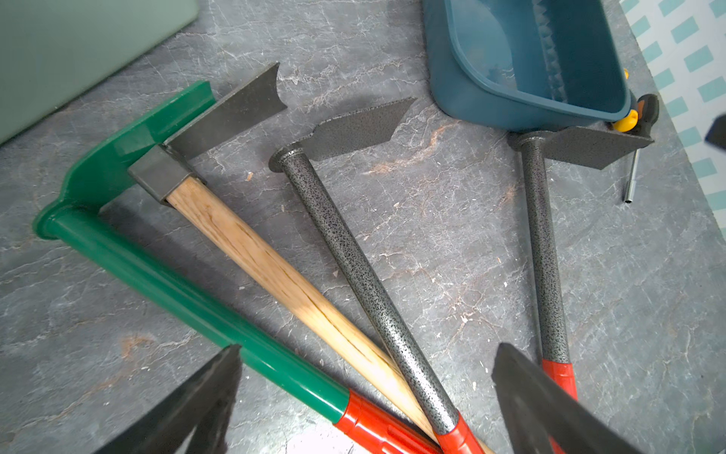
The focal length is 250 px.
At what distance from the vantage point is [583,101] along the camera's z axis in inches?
13.68

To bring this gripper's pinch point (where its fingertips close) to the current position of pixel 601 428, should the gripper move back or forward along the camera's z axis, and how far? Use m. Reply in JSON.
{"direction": "back", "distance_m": 0.035}

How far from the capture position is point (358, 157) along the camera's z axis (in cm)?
26.2

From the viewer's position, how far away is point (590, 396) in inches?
10.82

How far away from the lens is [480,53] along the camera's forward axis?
1.153 ft

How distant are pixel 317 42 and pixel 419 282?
265mm

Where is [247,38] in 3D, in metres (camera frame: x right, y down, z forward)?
(-0.120, -0.173, 0.258)

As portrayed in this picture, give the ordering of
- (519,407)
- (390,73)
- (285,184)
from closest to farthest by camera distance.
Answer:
(519,407) → (285,184) → (390,73)

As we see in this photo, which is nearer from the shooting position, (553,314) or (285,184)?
(285,184)

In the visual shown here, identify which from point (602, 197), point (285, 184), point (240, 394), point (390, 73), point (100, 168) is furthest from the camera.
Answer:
point (602, 197)

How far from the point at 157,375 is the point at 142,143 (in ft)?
0.491

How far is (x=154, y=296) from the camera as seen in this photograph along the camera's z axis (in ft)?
0.547

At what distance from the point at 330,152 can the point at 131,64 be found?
18.4 cm

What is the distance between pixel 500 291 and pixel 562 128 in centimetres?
19.3

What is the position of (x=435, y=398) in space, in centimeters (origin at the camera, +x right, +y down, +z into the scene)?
(5.1, 12.1, 18.4)

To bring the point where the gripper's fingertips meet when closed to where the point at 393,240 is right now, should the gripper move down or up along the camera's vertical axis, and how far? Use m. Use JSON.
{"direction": "up", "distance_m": 0.032}

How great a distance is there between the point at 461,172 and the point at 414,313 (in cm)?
16.0

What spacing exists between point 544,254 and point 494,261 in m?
0.050

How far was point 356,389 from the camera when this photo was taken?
0.211m

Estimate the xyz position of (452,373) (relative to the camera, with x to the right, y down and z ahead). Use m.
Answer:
(0.082, 0.134, 0.237)

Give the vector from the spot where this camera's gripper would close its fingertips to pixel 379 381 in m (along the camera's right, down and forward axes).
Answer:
(0.011, 0.067, 0.103)

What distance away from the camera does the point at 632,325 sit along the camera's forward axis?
31.8cm

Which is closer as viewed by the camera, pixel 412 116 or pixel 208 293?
pixel 208 293

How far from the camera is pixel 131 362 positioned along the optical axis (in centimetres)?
17.4

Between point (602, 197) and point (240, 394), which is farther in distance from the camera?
point (602, 197)

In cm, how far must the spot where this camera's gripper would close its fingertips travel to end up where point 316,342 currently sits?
13.0

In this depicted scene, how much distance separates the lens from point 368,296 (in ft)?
0.625
